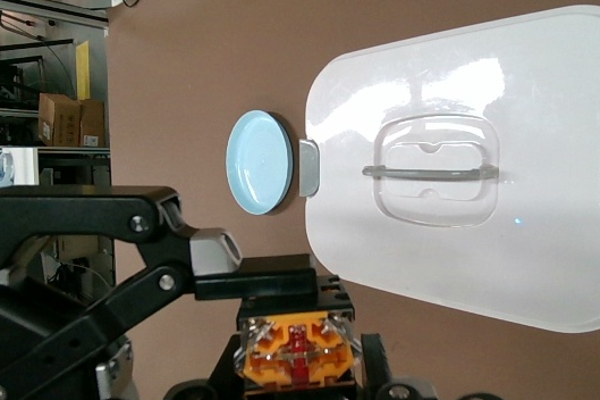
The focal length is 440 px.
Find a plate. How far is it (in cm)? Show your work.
Location: (258, 148)
Edges: (259, 110), (259, 214)
Span in the image = 214 - 110 = 104 px
True span: about 18.2 cm
Depth = focal length * true span / span in the image = 440 * 18.2 / 104 = 77.0 cm
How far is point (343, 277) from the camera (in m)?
0.466
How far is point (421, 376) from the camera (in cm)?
59.0
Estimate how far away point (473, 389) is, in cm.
53.7
